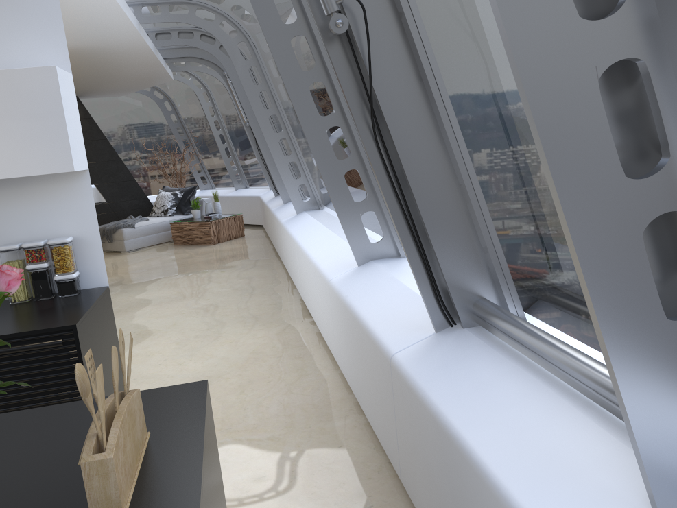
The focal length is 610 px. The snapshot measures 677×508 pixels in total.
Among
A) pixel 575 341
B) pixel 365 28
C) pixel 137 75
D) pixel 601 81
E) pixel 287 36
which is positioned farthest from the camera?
pixel 137 75

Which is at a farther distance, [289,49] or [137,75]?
[137,75]

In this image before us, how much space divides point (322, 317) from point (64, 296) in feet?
6.29

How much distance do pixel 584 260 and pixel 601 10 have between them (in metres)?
0.47

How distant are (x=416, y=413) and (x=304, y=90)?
2.30m

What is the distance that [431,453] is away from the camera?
211cm

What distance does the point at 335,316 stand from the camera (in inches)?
154

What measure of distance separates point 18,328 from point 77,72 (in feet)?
23.9

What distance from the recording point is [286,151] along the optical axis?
8651 millimetres

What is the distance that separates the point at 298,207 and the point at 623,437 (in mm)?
6095

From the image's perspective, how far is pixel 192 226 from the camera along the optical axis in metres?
10.5

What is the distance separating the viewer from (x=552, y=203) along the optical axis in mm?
1786

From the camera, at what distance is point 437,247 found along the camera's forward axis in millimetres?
2413

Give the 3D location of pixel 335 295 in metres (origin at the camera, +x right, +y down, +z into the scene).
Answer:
(-0.02, 0.26, 3.83)

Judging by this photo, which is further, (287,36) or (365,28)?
(287,36)

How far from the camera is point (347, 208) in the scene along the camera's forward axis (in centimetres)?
397

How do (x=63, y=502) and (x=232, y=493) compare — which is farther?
(x=232, y=493)

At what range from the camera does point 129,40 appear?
273 inches

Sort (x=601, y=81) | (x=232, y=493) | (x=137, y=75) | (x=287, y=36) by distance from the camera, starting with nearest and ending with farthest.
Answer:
(x=601, y=81), (x=232, y=493), (x=287, y=36), (x=137, y=75)

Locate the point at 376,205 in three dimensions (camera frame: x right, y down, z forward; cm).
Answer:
(25, -32, 400)

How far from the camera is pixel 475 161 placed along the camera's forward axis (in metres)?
2.21

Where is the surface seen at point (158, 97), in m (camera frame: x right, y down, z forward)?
(-3.96, -3.43, 13.35)

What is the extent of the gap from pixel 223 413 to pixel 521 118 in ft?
8.68
